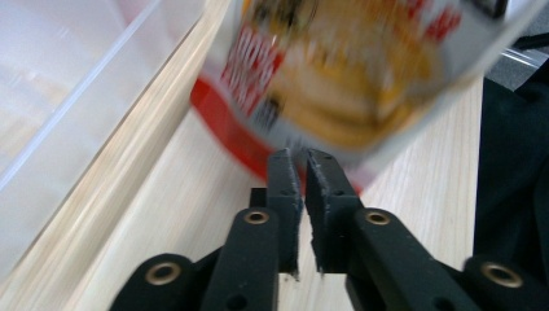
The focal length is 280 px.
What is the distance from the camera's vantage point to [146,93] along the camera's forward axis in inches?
6.88

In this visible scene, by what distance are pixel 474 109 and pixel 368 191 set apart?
107 millimetres

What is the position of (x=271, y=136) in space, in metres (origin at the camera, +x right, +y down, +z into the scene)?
(-0.002, -0.009, 0.136)

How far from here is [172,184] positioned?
0.512 ft

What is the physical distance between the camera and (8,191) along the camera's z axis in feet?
0.333

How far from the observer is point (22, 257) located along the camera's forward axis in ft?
0.443

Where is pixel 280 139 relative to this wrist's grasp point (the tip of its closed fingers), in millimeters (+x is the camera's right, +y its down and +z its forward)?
(-7, -15, 16)

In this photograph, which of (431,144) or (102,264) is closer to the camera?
(102,264)

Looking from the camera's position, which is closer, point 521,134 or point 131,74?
point 131,74

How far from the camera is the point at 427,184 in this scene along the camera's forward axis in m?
0.173

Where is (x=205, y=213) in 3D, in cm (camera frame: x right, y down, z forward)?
(-3.8, 3.1, 15.2)

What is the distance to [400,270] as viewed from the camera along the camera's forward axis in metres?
0.051

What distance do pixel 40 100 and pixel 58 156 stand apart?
7.1 cm

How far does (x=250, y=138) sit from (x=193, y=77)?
69mm

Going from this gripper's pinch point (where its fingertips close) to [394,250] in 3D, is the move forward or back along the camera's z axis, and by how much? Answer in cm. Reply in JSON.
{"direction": "back", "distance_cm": 5.7}

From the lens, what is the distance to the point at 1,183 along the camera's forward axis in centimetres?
9.9

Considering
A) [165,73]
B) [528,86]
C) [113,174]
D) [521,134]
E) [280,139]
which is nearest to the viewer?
[280,139]

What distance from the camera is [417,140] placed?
0.603 feet

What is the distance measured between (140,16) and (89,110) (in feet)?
0.166

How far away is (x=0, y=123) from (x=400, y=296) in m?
0.211

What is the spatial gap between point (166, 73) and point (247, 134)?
8.0 centimetres

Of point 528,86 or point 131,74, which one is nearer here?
point 131,74

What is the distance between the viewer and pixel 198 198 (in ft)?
0.508

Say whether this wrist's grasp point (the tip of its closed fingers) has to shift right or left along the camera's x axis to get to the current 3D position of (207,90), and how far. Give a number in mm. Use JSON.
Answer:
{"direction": "left", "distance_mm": 46}

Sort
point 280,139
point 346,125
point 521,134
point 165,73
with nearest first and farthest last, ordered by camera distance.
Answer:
point 346,125
point 280,139
point 165,73
point 521,134

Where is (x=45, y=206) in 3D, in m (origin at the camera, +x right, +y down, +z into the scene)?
(-0.105, 0.023, 0.128)

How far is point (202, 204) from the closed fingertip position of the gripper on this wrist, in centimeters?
6.6
